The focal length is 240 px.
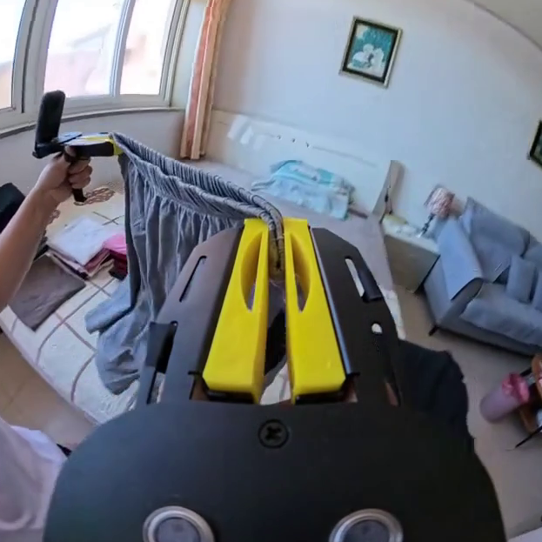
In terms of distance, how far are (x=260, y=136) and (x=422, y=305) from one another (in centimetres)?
273.6

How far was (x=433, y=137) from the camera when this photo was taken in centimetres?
206.8

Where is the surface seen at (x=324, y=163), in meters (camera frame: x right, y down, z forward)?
(0.600, -1.209, 2.546)

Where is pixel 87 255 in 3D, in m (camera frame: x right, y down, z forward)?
(-0.892, -0.060, 0.990)

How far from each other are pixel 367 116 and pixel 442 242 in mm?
1643

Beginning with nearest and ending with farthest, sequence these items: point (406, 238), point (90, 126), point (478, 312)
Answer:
point (90, 126)
point (478, 312)
point (406, 238)

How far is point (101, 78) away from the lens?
4.624 ft

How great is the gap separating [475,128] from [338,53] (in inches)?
69.73

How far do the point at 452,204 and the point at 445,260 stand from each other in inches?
29.48

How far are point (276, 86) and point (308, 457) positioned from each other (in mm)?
3072

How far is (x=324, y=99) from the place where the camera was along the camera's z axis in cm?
222.3

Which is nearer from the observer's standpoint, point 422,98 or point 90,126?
point 90,126

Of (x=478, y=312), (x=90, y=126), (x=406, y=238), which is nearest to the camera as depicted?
(x=90, y=126)

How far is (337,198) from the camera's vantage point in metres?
2.31

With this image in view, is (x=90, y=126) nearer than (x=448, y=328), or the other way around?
(x=90, y=126)

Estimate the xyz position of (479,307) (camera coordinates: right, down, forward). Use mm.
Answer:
(1941, 382, 1756)

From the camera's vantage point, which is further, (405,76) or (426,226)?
(426,226)

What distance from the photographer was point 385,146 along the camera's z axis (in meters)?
2.30

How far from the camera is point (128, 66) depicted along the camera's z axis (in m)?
1.59

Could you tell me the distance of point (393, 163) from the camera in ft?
7.71

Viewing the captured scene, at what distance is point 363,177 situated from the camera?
2.50 meters

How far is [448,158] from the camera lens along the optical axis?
212.7 cm

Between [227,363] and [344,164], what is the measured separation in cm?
283.9
